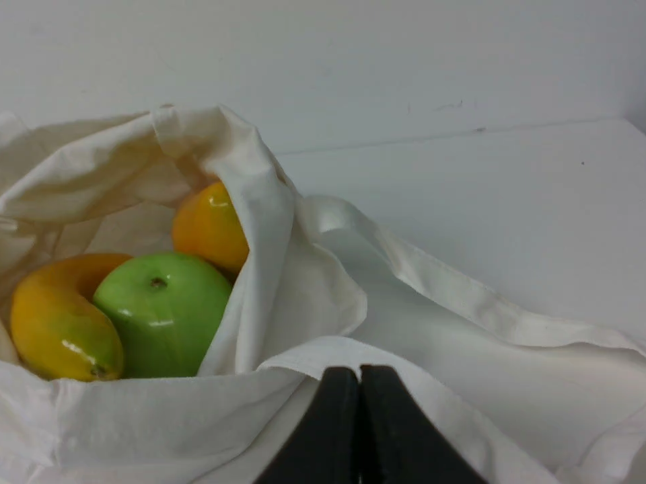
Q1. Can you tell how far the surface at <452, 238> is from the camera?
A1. 0.425 m or so.

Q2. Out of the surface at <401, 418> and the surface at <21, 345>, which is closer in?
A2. The surface at <401, 418> is the nearer one.

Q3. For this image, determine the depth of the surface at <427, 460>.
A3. That's 0.080 m.

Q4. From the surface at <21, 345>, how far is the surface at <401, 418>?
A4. Close to 0.227 m.

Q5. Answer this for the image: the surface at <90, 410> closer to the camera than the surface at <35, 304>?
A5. yes

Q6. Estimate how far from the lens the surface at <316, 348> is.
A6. Somewhere near 0.280 m.

